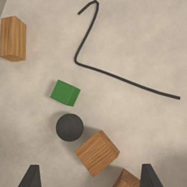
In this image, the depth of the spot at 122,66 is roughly twenty-eight centimetres.
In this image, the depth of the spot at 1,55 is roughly thirty centimetres.
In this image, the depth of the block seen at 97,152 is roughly twenty-three centimetres.
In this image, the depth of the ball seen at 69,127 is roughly twenty-five centimetres.
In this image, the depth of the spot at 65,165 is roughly twenty-eight centimetres.
